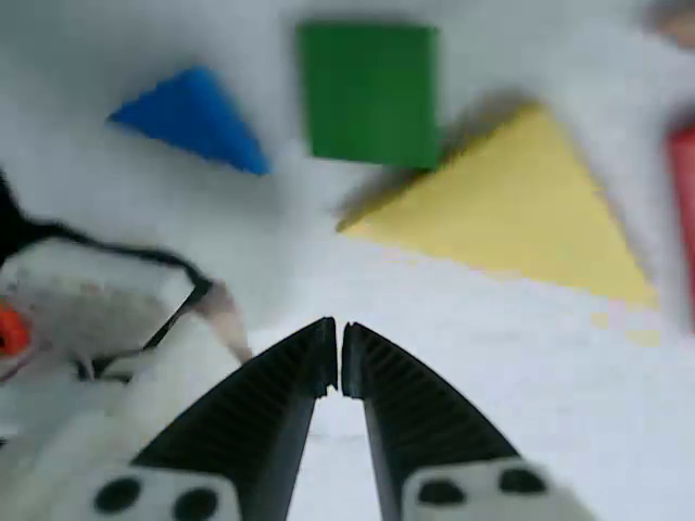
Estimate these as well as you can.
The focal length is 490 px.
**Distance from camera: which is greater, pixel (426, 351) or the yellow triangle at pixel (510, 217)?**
pixel (426, 351)

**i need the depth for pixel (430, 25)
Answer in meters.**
0.128 meters

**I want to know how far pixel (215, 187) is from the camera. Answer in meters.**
0.152 meters

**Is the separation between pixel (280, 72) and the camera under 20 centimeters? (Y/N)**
Y

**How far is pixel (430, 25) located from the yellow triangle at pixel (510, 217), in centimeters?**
5.6 centimeters

